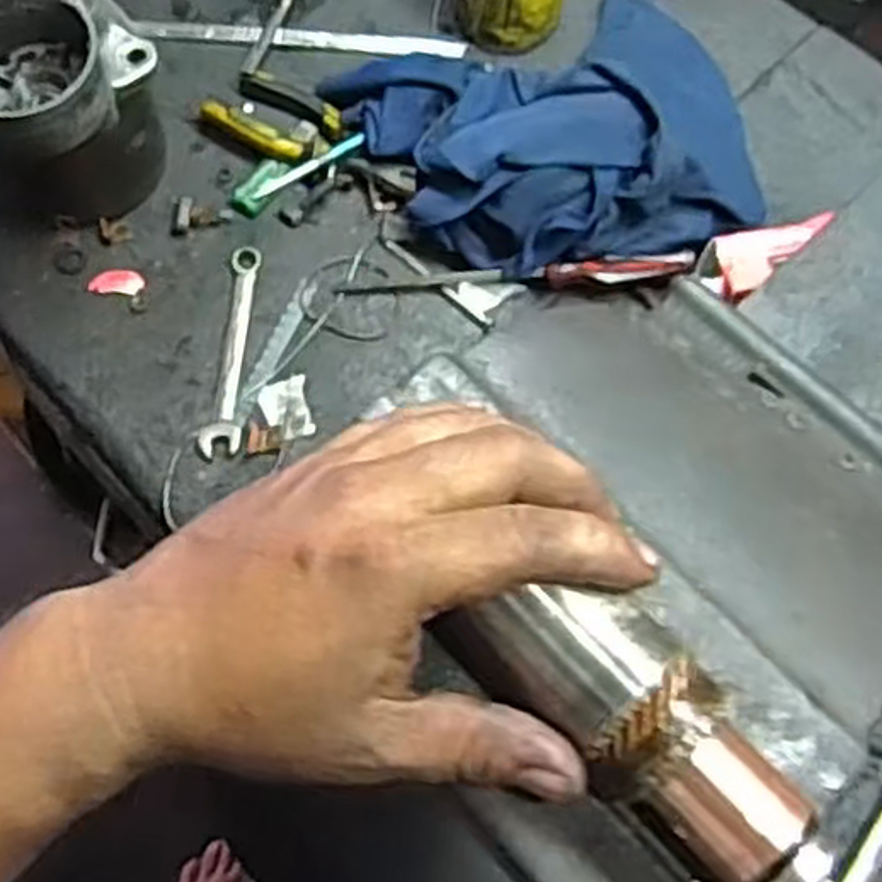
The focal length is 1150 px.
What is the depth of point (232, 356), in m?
0.737
